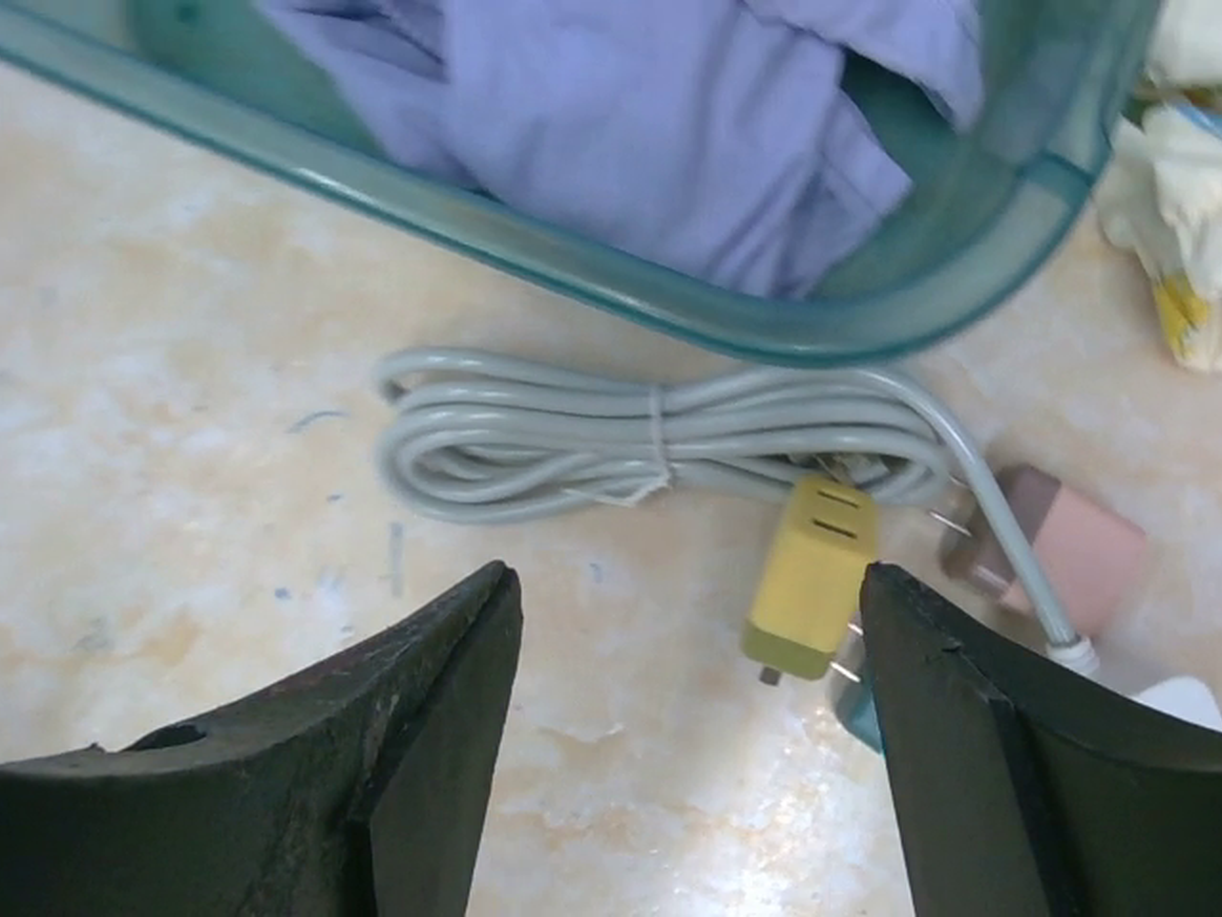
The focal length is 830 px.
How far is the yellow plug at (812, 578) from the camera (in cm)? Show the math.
Actual span ≈ 5.7 cm
Opposite edges: (779, 669), (846, 486)
Span in the image = √((846 − 779)² + (669 − 486)²) = 195 px
Depth = focal length × actual span ÷ span in the image = 830 × 5.7 ÷ 195 = 24.3 cm
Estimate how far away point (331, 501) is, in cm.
27.3
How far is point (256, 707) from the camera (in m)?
0.083
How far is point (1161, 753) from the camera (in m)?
0.065
